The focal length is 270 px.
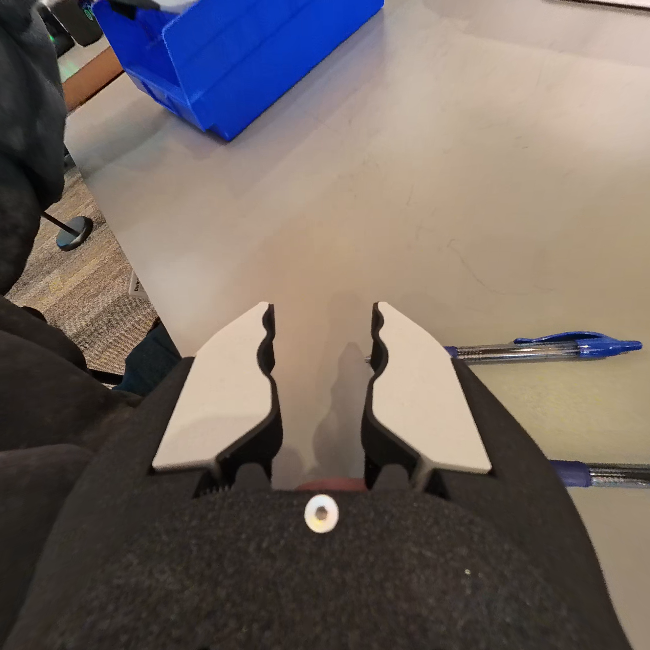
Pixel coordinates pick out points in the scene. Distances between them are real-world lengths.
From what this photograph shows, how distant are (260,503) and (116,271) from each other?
1793 mm

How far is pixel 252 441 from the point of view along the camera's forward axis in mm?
67

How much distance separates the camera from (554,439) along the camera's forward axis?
0.142 m

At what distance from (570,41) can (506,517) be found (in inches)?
15.29

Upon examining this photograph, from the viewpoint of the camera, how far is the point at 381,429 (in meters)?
0.069

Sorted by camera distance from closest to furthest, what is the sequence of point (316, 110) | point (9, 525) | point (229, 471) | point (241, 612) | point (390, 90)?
point (241, 612) < point (229, 471) < point (9, 525) < point (390, 90) < point (316, 110)

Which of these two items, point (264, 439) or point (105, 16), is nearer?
point (264, 439)

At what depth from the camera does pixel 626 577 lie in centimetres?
11.8

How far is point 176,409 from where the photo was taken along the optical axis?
0.073m

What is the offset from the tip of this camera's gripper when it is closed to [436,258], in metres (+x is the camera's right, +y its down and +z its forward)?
(0.081, -0.039, 0.054)

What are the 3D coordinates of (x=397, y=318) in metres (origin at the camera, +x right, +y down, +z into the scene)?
(0.030, -0.003, 0.112)

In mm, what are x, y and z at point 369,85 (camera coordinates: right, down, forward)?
(48, -256, 292)

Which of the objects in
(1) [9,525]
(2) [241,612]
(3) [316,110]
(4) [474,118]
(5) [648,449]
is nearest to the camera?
(2) [241,612]

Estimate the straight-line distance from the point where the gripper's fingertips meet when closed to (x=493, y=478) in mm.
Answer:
102

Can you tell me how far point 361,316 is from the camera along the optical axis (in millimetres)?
197

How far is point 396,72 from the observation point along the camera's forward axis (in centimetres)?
28.8

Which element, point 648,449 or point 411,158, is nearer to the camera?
point 648,449

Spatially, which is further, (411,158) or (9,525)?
(411,158)

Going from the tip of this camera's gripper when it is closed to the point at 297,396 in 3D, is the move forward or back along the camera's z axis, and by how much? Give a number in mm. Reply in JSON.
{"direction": "forward", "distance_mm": 44}

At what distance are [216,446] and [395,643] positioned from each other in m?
0.047

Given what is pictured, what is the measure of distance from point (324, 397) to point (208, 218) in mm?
223

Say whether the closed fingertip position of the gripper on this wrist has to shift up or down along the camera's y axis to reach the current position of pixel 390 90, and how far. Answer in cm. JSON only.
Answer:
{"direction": "up", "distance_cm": 23.2}

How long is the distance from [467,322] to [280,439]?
14.8 centimetres

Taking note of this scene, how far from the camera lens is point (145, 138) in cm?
37.8

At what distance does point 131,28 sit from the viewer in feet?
1.117

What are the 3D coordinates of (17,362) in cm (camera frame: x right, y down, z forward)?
(-24.6, 3.0, 21.8)

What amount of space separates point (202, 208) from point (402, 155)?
206 millimetres
